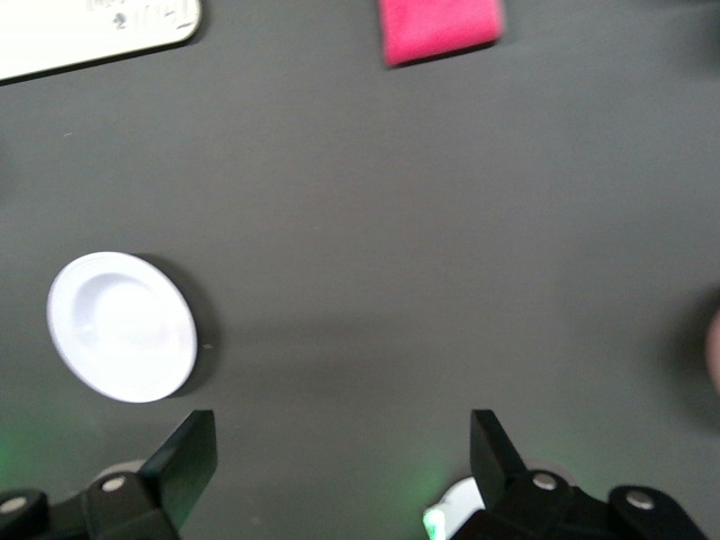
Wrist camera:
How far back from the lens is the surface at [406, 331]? around 56.0 cm
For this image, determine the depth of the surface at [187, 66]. around 51.9 cm
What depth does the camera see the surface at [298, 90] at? around 50.6 cm
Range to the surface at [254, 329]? around 59.7 cm
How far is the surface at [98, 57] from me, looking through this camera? around 53.5 cm
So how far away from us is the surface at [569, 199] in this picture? around 49.0 cm
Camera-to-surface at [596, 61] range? around 45.2 cm
